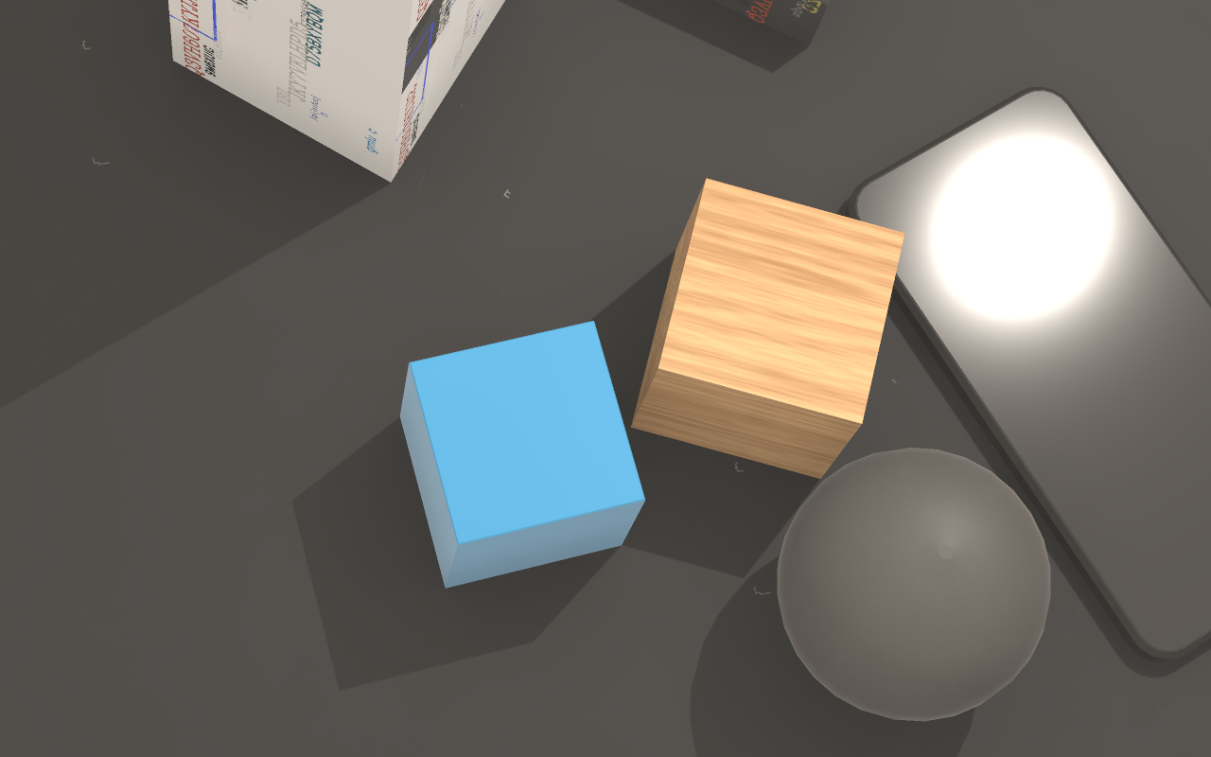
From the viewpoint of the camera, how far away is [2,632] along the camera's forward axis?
0.661 meters

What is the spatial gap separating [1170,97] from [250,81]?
253 mm

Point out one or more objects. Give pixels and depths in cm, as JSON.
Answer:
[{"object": "ball", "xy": [914, 584], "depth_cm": 62.5}]

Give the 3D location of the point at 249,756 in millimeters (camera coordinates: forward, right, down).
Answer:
(660, -87, 93)

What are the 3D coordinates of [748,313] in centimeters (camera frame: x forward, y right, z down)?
(65.5, 3.5, -1.6)

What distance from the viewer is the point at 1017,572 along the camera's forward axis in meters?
0.633

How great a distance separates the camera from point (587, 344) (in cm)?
65.2

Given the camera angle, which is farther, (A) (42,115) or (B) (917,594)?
(A) (42,115)

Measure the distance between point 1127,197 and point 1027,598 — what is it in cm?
14.0

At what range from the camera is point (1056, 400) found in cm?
70.4

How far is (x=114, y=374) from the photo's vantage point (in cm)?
68.4

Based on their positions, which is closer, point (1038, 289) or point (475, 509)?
point (475, 509)

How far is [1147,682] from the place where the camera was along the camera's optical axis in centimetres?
69.3

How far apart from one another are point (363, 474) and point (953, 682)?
159mm

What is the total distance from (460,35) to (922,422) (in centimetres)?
15.7

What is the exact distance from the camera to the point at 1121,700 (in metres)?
0.691

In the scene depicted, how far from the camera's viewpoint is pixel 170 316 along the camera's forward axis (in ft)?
2.265

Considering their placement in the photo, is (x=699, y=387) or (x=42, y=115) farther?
(x=42, y=115)
